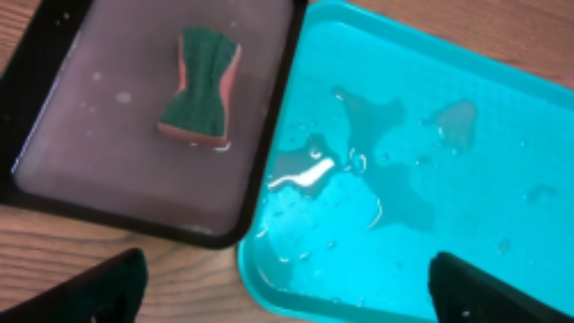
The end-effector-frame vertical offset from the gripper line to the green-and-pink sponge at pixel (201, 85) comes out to 25 mm up.
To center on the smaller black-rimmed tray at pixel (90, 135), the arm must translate left.
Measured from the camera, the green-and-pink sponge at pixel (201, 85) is 232 mm away.
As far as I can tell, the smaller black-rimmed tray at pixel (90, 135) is 231 mm from the camera.
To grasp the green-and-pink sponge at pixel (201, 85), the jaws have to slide left.
